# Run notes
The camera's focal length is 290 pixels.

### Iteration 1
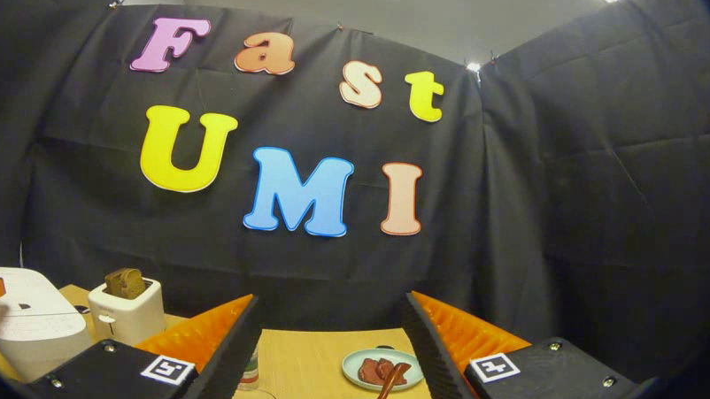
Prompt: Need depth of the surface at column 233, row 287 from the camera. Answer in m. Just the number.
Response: 0.832

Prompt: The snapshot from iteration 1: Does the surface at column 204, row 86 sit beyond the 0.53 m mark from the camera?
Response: Yes


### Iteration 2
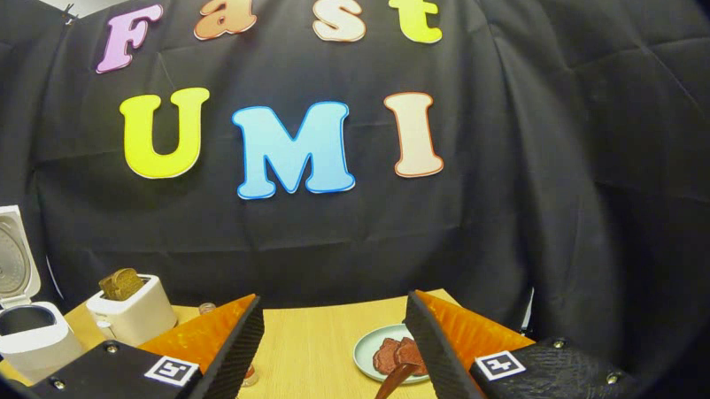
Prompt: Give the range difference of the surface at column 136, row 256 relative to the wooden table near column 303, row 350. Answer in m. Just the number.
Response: 0.203

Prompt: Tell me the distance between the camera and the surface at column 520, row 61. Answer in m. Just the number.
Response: 0.781

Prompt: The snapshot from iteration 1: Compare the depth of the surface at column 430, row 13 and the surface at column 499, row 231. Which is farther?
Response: surface at column 430, row 13

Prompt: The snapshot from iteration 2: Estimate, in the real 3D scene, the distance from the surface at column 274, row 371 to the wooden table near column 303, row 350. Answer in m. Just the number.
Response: 0.088

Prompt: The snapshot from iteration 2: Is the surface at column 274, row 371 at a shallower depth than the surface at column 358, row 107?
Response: Yes

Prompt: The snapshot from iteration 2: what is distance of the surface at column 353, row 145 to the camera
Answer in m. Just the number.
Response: 0.852

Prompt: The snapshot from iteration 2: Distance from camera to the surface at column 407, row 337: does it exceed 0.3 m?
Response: Yes

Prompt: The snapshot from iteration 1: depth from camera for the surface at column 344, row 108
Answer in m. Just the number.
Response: 1.061

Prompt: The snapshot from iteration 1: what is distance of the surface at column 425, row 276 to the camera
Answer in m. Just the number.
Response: 1.053

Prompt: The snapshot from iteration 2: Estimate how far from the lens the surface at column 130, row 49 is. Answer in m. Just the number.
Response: 0.640

